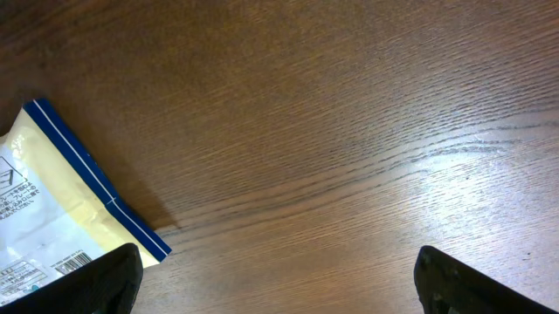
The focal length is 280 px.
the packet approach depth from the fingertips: 95 mm
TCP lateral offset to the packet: 154 mm left
